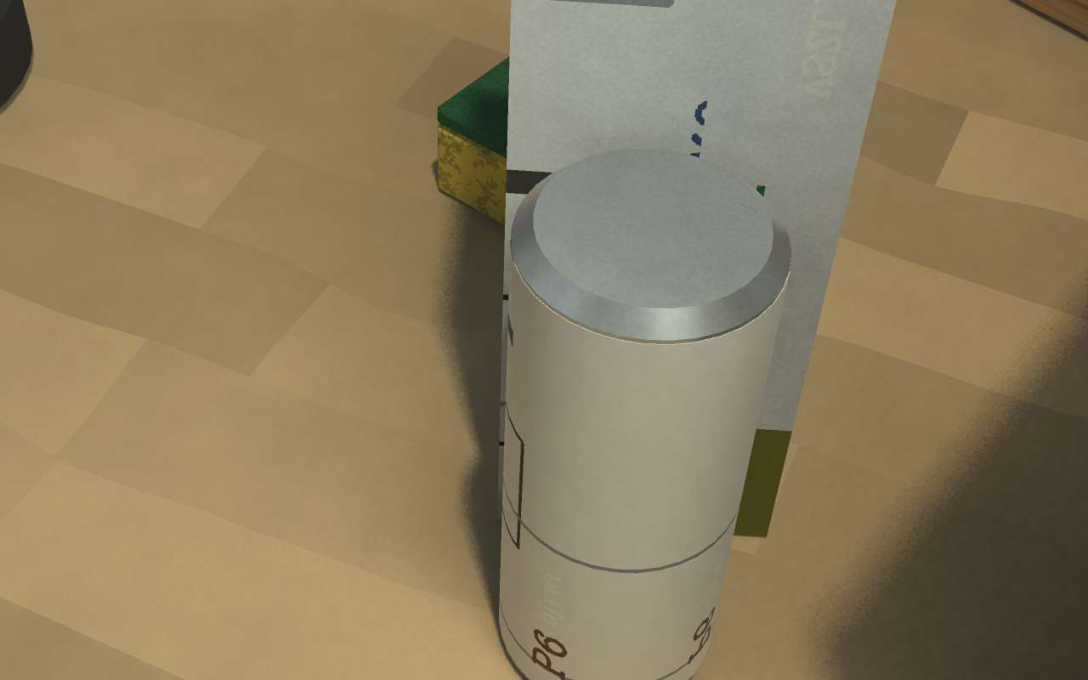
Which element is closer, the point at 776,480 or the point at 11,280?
the point at 776,480

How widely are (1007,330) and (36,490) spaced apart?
0.285 m

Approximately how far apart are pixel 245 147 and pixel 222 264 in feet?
0.189

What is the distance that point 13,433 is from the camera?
41.1cm

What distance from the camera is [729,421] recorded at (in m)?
0.288

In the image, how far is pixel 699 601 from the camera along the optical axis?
13.12 inches

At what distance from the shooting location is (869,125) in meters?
0.524

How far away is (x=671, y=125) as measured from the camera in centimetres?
30.1

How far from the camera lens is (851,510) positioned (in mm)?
404

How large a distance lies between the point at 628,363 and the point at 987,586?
0.548 ft

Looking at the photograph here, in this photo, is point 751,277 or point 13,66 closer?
point 751,277

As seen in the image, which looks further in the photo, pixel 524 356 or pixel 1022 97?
pixel 1022 97

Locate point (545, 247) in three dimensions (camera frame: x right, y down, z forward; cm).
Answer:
(0.0, -1.7, 27.3)

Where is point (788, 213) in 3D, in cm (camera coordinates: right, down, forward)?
(5.2, -2.7, 31.5)

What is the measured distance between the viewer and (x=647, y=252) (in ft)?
0.897

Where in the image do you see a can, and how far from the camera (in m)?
[631,409], 0.277 m

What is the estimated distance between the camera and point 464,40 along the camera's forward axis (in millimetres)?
550

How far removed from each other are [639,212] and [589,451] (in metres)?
0.047
